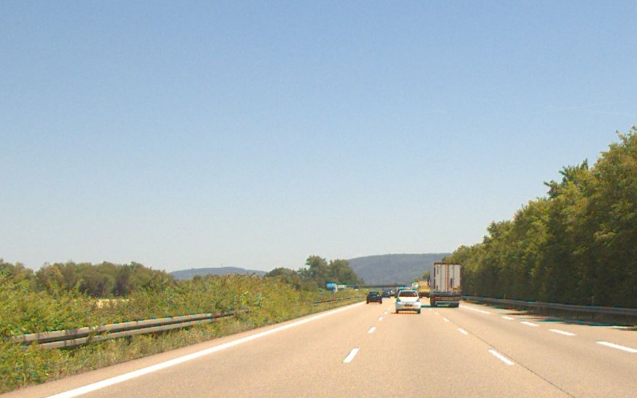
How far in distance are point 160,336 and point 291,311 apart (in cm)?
3003

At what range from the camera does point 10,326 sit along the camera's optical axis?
61.9ft

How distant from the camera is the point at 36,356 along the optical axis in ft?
64.3

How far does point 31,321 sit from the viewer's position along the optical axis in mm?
20659

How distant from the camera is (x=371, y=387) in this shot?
1873 cm

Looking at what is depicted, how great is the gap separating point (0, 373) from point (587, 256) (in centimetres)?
6101

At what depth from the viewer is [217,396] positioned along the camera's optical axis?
17.2 metres

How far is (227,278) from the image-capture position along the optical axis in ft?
163

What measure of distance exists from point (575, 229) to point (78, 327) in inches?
2212

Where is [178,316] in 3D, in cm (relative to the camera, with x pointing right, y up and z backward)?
(-398, -320, -3398)

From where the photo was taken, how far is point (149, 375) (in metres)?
21.2

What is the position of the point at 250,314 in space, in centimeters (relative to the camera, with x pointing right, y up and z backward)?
(-278, -453, -4865)

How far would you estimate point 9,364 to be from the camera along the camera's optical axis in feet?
59.8

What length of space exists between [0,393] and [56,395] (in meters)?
0.82

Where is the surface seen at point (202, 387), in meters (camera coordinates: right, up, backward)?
(-1.85, -2.86, -18.88)

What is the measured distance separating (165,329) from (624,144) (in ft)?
121

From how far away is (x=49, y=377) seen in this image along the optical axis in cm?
1971
